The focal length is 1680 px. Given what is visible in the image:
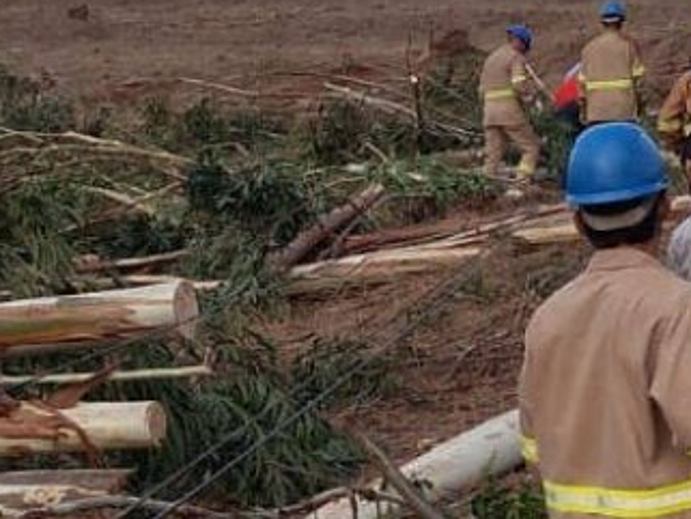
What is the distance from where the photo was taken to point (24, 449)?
6000 mm

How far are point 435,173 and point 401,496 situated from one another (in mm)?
7316

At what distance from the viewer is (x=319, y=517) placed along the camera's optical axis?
583 centimetres

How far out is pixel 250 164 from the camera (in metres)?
11.8

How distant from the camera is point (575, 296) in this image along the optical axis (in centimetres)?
338

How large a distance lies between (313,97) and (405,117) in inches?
98.5

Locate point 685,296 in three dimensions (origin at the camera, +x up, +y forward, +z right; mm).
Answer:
(-71, 3239, 662)

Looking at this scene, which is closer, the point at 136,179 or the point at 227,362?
the point at 227,362

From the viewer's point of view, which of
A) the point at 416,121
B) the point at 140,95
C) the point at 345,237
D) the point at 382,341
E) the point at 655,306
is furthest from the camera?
the point at 140,95

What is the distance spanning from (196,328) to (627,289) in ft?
12.3

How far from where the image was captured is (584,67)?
1211cm

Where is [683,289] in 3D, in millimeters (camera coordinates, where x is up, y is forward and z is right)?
(-59, 3257, 662)

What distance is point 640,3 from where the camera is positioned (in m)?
24.4

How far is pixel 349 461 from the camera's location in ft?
23.1

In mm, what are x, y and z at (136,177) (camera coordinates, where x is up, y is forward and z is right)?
(577, 11932, -1473)

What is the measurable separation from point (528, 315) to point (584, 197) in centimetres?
595

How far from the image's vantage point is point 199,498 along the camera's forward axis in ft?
21.1

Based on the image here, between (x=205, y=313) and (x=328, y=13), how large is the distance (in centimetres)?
1967

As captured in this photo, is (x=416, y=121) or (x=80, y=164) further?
(x=416, y=121)

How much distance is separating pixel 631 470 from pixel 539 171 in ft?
32.5

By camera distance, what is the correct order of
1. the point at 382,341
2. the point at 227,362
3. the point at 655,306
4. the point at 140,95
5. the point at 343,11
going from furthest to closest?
1. the point at 343,11
2. the point at 140,95
3. the point at 382,341
4. the point at 227,362
5. the point at 655,306

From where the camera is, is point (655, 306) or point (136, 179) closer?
point (655, 306)

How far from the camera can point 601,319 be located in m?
3.30
